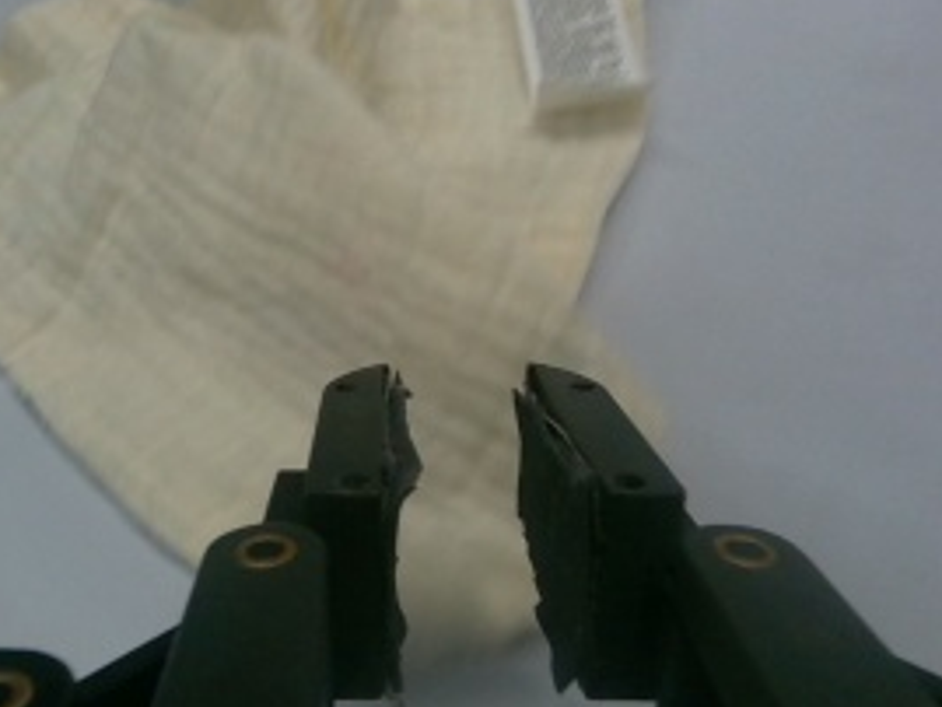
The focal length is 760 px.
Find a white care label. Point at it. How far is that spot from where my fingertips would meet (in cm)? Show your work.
Where the fingertips would meet: pixel (454, 428), depth ≈ 11.2 cm
White care label: pixel (579, 29), depth ≈ 22.6 cm
Ahead = object depth - fingertip depth = 22.6 - 11.2 = 11.4 cm
Right of the fingertips ≈ 4.6 cm
Down from the fingertips ≈ -11.2 cm
Total distance = √(ahead² + right² + down²) = √(11.4² + 4.6² + (-11.2)²) = 16.6 cm
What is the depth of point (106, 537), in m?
0.170
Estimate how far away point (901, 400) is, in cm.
15.4
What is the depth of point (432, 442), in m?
0.165
